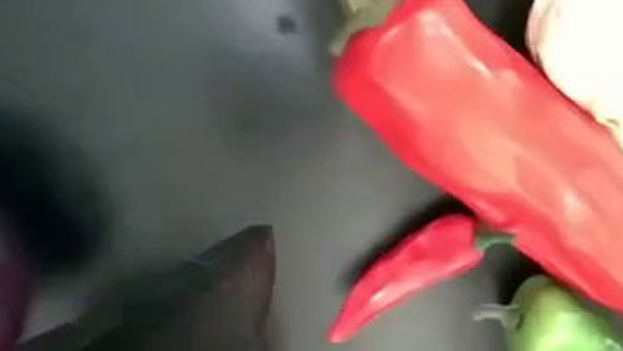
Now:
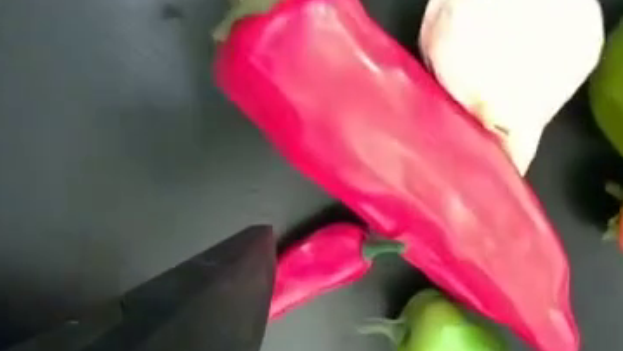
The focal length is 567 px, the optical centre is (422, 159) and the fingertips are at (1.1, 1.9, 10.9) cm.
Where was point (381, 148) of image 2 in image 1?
[494, 148]
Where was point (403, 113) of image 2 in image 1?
[513, 114]
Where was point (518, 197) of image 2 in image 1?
out of view
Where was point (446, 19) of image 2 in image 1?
[555, 17]
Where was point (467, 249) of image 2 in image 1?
[578, 239]
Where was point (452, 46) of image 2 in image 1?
[560, 44]
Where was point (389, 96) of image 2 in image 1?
[499, 98]
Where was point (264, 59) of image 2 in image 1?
[379, 70]
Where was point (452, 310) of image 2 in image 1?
[564, 296]
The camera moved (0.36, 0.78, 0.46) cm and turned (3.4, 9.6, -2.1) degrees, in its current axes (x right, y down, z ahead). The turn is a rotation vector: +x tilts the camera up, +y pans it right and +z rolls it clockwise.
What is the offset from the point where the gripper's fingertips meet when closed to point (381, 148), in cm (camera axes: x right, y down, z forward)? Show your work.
In image 1: (494, 148)
Lens distortion: small
Corrected for the turn = (494, 148) rotated by (-3.4, -9.6, 2.1) degrees = (398, 183)
Shift in y = 183 - 148 = 35 px
Pixels from centre = 183 - 159 = 24 px
Depth = (focal length * move down - pixels from centre * move ahead) / shift = (567 * 0.78 - 24 * 0.46) / 35 = (442.26 - 11.04) / 35 = 431.22 / 35 = 12.3 cm
Right of the camera = (x - centre x) * depth / focal length = (381 - 422) * 12.3 / 567 = -0.9 cm
Down from the camera = (y - centre y) * depth / focal length = (148 - 159) * 12.3 / 567 = -0.2 cm
From the fingertips = (right, down, depth) - fingertips = (-0.9, -0.2, 12.3) - (1.1, 1.9, 10.9) = (-2.0, -2.1, 1.4) cm
Between the fingers? no
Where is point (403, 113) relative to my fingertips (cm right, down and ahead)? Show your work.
In image 1: (513, 114)
Lens distortion: small
Corrected for the turn = (513, 114) rotated by (-3.4, -9.6, 2.1) degrees = (418, 150)
Shift in y = 150 - 113 = 37 px
Pixels from centre = 150 - 159 = -9 px
Depth = (focal length * move down - pixels from centre * move ahead) / shift = (567 * 0.78 - (-9) * 0.46) / 37 = (442.26 - (-4.14)) / 37 = 446.4 / 37 = 12.1 cm
Right of the camera = (x - centre x) * depth / focal length = (403 - 422) * 12.1 / 567 = -0.4 cm
Down from the camera = (y - centre y) * depth / focal length = (113 - 159) * 12.1 / 567 = -1.0 cm
From the fingertips = (right, down, depth) - fingertips = (-0.4, -1.0, 12.1) - (1.1, 1.9, 10.9) = (-1.5, -2.9, 1.2) cm
Between the fingers? no
